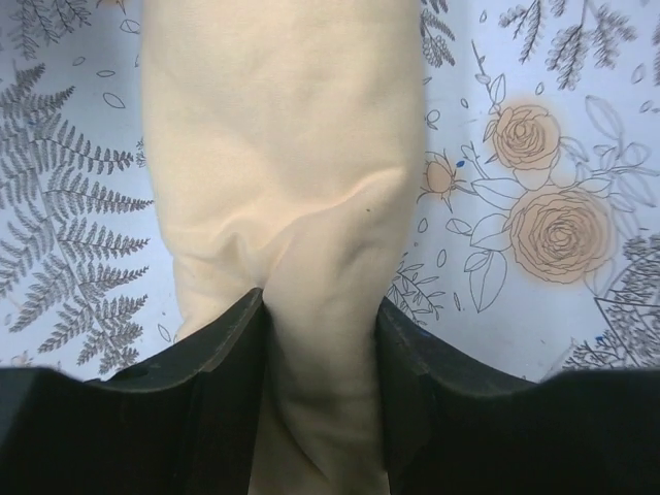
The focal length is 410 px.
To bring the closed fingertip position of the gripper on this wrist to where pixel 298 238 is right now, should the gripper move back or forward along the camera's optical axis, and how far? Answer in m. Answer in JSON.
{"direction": "back", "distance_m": 0.023}

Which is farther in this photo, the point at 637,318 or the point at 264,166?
the point at 637,318

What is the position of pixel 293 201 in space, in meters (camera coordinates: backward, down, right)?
(-0.134, -0.016, -0.009)

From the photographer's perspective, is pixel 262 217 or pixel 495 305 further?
pixel 495 305

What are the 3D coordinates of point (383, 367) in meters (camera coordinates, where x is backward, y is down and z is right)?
(-0.120, 0.035, 0.018)

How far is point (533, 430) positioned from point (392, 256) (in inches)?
3.47

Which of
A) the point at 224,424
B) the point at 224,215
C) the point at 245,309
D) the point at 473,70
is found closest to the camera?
the point at 224,424

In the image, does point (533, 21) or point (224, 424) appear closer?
point (224, 424)

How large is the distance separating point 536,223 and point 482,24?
85 mm

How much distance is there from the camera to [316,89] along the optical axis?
128mm

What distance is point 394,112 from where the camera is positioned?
12.9 centimetres

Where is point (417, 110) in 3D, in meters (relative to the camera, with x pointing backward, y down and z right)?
(-0.134, -0.047, 0.032)

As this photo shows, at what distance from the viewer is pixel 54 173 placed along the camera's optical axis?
18.9cm

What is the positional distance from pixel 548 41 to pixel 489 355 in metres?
0.129

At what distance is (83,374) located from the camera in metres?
0.189

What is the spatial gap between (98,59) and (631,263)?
24.7cm

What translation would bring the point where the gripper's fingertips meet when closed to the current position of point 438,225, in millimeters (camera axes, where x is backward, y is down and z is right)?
(-18, -29, 50)

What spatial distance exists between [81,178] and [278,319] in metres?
0.128

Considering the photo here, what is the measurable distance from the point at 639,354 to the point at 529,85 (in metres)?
0.116

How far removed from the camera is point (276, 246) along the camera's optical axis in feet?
0.434

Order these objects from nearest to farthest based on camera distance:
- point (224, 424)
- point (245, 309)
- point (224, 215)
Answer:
point (224, 424) → point (245, 309) → point (224, 215)

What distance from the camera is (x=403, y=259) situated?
170 millimetres

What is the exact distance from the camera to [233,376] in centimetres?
9.7

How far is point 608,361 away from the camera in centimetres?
16.0

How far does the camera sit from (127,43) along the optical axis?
0.184 m

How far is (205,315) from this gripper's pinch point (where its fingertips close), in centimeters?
4.3

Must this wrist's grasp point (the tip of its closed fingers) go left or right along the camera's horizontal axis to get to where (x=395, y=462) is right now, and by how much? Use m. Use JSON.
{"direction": "right", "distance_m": 0.020}
